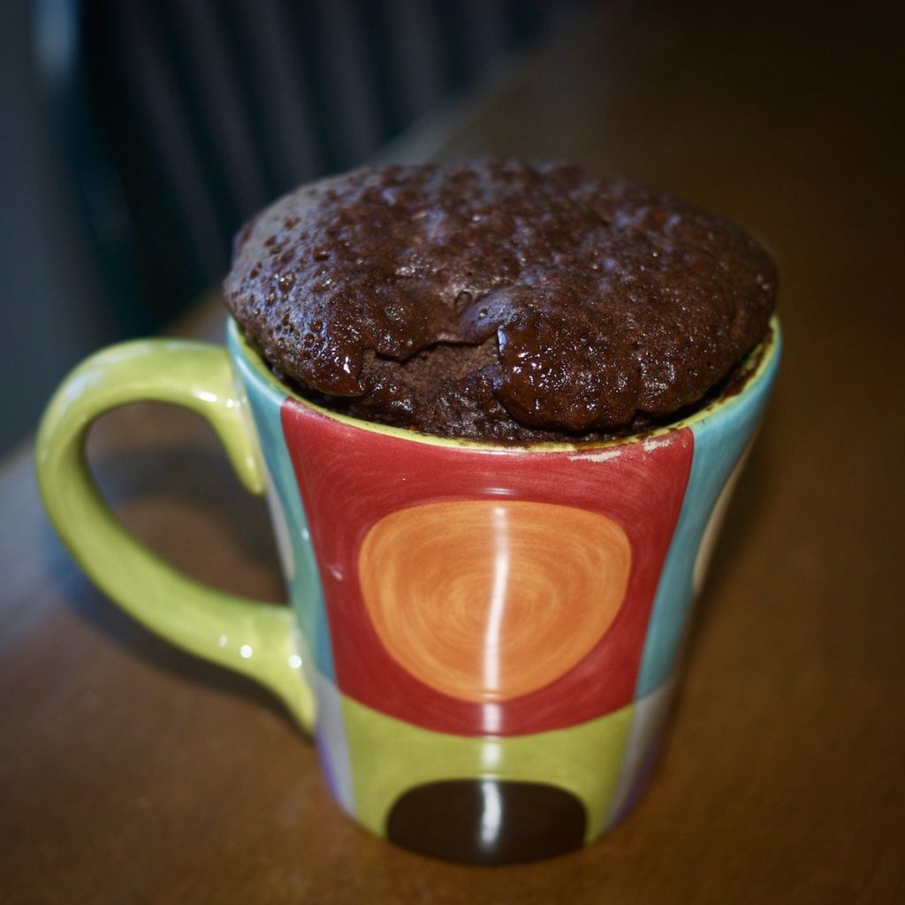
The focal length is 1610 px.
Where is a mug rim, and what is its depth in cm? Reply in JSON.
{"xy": [702, 414], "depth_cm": 25.9}
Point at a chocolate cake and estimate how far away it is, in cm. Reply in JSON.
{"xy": [497, 301], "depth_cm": 25.9}
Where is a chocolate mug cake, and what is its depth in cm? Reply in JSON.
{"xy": [438, 531], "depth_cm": 25.9}
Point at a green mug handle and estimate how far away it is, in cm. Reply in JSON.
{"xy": [125, 554], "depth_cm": 31.4}
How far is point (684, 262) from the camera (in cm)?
26.8
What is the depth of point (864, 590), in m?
0.373
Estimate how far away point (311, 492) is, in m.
0.266
